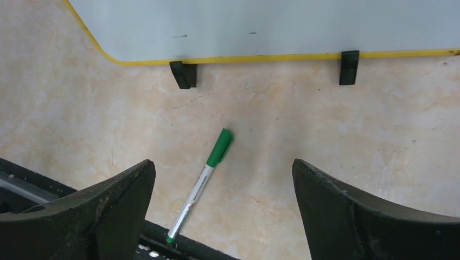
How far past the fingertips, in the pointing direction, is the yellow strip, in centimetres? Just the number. 7.4
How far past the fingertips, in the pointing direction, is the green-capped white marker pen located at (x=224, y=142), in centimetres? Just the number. 6.8
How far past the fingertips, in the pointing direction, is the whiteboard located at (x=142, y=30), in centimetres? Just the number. 13.1
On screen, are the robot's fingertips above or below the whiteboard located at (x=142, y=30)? below
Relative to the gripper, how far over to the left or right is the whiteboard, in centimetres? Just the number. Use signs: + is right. -7.7
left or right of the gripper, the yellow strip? right
